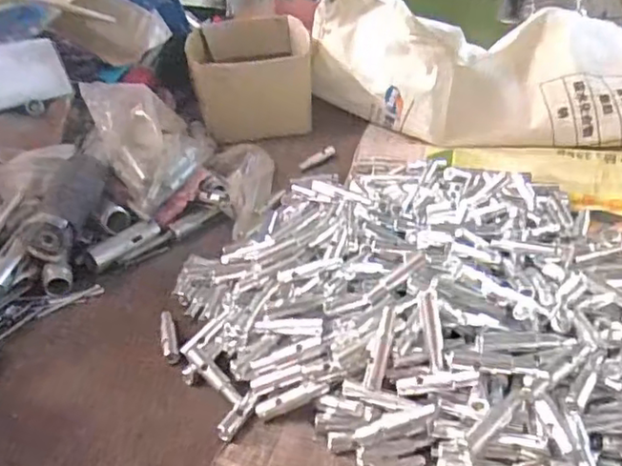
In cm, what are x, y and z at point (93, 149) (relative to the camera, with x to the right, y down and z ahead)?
(-21.4, -8.3, 61.7)

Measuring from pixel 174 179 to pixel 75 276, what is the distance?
0.13 meters

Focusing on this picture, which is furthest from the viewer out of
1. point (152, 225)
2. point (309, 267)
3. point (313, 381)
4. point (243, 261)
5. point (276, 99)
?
point (276, 99)

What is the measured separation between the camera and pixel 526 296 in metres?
0.41

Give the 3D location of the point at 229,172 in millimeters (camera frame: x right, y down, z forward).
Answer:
(-87, -65, 665)

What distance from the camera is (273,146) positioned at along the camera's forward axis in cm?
74.9

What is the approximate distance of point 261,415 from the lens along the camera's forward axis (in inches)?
16.29

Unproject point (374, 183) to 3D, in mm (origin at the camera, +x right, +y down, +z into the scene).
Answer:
(62, -49, 614)

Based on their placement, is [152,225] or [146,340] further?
[152,225]

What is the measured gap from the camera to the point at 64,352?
48.1 centimetres

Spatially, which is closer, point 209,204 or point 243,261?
point 243,261

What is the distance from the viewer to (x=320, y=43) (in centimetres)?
76.1

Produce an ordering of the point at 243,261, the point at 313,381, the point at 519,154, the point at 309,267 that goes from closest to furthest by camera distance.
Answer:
the point at 313,381 → the point at 309,267 → the point at 243,261 → the point at 519,154

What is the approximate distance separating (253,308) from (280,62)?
39.6cm

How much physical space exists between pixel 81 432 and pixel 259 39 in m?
0.58

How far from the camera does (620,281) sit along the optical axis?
0.45 m

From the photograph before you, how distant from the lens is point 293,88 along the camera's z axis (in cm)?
76.5

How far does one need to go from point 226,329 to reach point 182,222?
0.552 ft

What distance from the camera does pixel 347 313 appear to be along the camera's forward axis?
1.403ft

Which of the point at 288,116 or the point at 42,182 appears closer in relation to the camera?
the point at 42,182

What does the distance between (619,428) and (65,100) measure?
0.60m

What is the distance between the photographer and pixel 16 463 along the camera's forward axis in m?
0.39

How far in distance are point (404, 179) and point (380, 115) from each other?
6.08 inches
